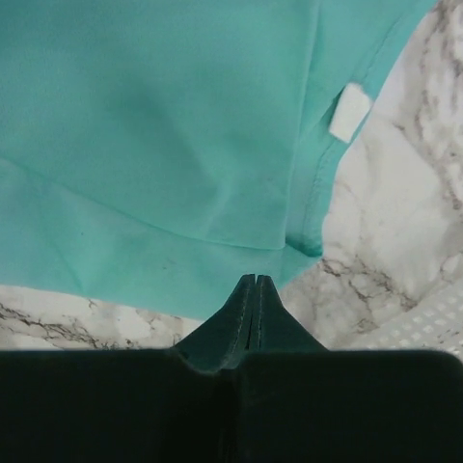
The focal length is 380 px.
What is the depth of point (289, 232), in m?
0.23
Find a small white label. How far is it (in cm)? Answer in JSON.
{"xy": [354, 105], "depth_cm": 20.2}
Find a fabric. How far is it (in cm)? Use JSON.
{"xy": [150, 154], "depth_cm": 17.7}
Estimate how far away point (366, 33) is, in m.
0.18
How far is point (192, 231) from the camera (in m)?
0.20
